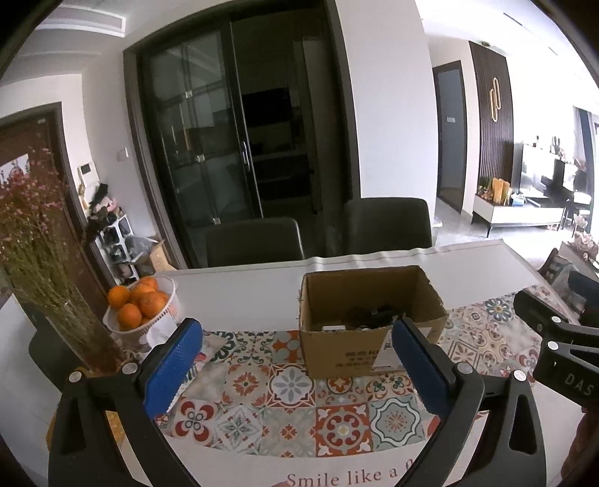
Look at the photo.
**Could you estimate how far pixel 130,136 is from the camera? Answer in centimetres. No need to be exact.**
124 cm.

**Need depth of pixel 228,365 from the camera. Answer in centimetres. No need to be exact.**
45 cm.

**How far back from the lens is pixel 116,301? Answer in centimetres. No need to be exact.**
52 cm.

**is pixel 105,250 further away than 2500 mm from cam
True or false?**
False.

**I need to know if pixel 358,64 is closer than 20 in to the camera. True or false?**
False.

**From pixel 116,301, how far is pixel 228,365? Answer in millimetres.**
401 mm.

